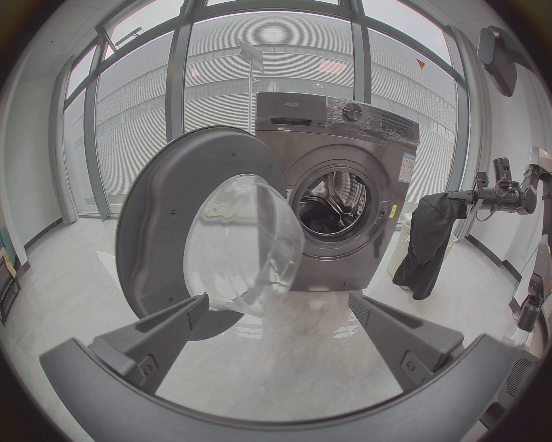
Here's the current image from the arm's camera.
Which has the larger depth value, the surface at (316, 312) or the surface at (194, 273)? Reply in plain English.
Looks like the surface at (316, 312).

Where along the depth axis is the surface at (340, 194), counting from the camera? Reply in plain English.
78.7 centimeters.

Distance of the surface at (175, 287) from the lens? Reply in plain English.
Depth: 17.0 centimeters.

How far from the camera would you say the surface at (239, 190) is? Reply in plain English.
Roughly 24.3 centimeters from the viewpoint.

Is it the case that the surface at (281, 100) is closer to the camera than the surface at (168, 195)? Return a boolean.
False

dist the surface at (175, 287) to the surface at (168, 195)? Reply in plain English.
I'd say 12.4 centimeters.

